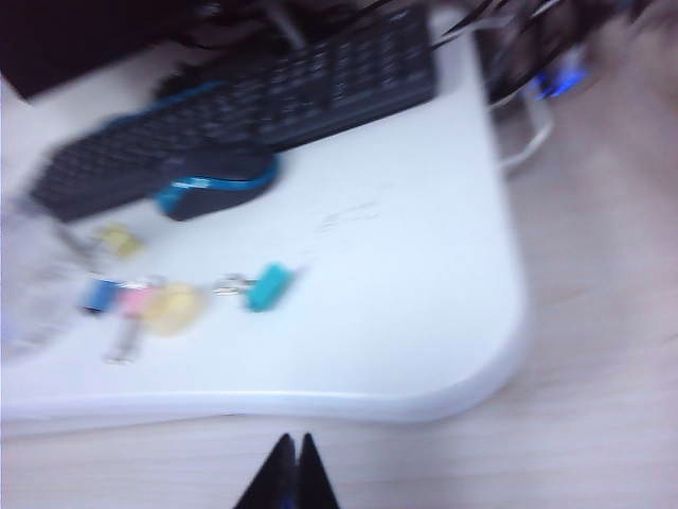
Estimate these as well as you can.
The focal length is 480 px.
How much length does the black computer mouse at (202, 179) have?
8.9 centimetres
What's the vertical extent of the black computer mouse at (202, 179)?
3.7 centimetres
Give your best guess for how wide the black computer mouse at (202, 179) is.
4.9 centimetres
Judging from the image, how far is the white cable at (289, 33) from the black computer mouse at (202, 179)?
25.8 centimetres
